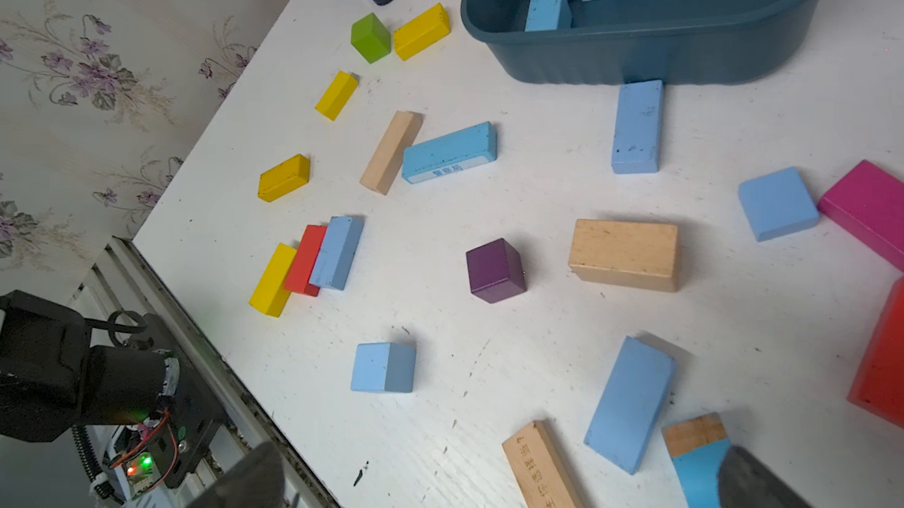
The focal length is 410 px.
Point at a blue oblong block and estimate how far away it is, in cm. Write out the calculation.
Pixel: (465, 149)
Edge pixels: (401, 168), (496, 139)
Span in pixels = √((496 - 401)² + (168 - 139)²) = 99 px
Real span ≈ 8.9 cm
Distance from the camera = focal length · real span / span in pixels = 410 · 8.9 / 99 = 36.9 cm
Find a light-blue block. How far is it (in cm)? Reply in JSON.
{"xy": [620, 424], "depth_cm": 22.1}
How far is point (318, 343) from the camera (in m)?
0.353
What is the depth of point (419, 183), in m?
0.369
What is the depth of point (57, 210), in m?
0.538
